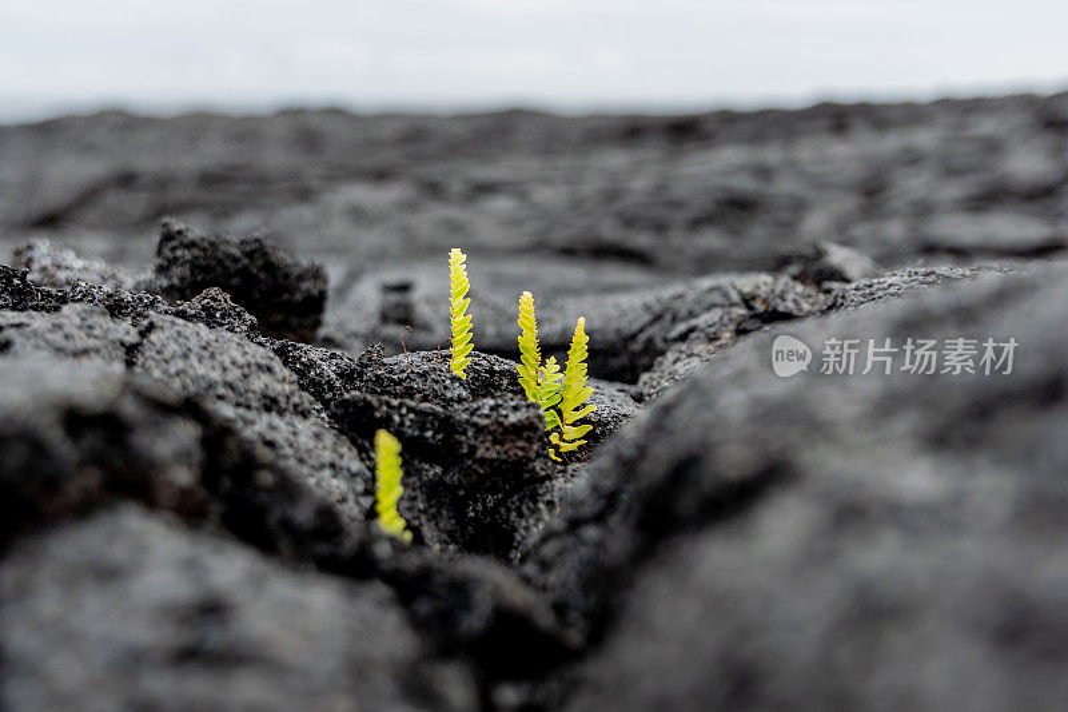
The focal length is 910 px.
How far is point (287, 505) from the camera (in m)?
0.535
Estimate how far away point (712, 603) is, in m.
0.438
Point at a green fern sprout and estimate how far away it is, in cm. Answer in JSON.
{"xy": [573, 397], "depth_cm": 75.3}
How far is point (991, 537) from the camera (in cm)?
41.6
